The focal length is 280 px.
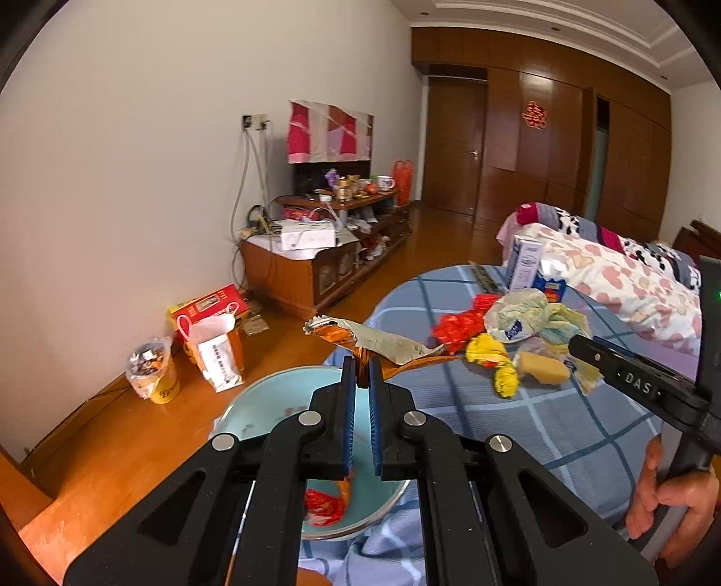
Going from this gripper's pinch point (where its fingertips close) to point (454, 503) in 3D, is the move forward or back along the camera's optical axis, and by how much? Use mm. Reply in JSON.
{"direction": "back", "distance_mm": 86}

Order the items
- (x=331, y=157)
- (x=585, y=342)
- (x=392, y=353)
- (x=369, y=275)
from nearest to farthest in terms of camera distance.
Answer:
(x=392, y=353)
(x=585, y=342)
(x=331, y=157)
(x=369, y=275)

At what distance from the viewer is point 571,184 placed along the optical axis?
2.409m

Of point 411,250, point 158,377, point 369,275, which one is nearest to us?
point 158,377

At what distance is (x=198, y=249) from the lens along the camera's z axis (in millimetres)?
1164

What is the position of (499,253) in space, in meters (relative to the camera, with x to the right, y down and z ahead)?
(1.462, -0.462, 2.665)

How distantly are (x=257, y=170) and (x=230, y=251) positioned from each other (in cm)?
47.0

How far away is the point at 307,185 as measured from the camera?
154.7 cm

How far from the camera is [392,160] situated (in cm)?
290.7

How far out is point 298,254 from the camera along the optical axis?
1.209 m

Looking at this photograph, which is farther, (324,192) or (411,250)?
(411,250)

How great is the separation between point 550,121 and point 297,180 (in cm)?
302.6

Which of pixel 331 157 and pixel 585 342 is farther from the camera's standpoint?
pixel 331 157

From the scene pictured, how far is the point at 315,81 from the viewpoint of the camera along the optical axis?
1451mm

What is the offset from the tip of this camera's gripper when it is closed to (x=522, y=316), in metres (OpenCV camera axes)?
(0.148, -0.017, 0.095)

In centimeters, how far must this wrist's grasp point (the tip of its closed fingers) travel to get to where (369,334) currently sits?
1.8

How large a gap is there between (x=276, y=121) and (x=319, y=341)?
49.54 inches

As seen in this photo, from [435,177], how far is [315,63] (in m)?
2.803

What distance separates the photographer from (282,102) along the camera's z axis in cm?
130.2

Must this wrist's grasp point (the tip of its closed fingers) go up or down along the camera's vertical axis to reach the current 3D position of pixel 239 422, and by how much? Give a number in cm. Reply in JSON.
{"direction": "down", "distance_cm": 12.1}

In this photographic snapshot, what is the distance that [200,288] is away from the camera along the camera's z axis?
1231mm

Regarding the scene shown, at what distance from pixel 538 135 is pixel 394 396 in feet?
11.904

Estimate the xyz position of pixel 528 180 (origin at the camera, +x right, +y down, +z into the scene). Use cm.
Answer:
(201.5, -140.3, 269.2)

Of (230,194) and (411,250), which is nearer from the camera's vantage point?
(230,194)

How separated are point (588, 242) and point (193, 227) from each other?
2108 millimetres

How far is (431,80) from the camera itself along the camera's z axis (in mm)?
3089

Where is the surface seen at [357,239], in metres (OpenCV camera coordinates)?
(-0.021, -0.298, 1.422)
